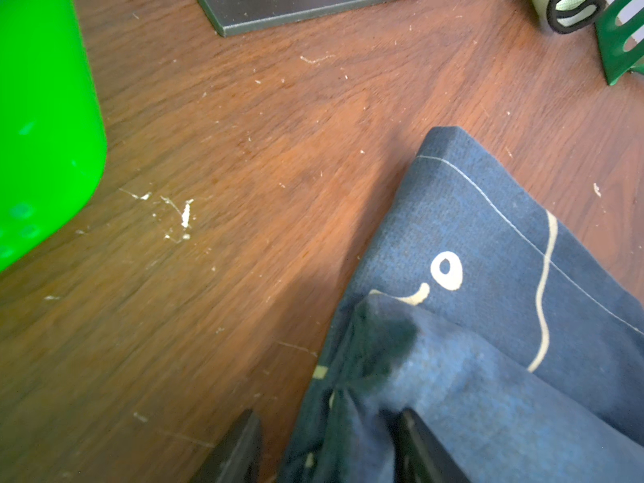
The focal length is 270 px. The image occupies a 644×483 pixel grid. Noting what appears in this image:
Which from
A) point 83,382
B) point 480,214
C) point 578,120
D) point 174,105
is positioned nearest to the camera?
point 83,382

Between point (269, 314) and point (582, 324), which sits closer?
point (269, 314)

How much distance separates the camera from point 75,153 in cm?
7.6

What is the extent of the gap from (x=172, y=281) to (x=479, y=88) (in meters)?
0.22

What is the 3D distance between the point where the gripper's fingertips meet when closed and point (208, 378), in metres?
0.04

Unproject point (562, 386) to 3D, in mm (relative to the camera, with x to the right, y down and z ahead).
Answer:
(123, 69, 134)

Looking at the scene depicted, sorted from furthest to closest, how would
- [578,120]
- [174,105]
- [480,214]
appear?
[578,120]
[480,214]
[174,105]

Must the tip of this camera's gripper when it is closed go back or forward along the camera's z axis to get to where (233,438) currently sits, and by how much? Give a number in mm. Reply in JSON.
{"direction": "back", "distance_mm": 20}

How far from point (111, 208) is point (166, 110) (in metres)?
0.04

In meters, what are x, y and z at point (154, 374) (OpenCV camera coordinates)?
(-0.056, 0.041, 0.089)

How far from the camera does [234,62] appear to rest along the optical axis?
12.6cm

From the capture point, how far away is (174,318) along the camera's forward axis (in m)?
0.10

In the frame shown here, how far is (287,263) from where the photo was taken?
4.42 inches

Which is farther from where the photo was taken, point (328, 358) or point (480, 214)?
point (480, 214)

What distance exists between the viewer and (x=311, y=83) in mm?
138

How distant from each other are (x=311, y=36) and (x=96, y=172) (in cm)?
11.9

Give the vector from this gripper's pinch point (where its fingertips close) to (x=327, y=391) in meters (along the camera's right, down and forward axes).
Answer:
(0.001, -0.002, 0.005)

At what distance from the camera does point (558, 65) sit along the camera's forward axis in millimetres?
238

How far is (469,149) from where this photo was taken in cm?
13.7

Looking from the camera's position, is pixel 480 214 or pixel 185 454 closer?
pixel 185 454

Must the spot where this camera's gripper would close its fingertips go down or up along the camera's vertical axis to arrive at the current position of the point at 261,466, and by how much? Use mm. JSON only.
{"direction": "down", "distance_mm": 19}

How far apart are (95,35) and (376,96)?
12.5 centimetres

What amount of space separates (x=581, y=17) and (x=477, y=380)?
0.31 m

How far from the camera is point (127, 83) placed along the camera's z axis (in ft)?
0.35

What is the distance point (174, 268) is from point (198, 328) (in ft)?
0.07

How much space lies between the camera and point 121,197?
99 millimetres

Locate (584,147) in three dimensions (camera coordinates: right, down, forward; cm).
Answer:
(21.4, -7.2, 22.1)
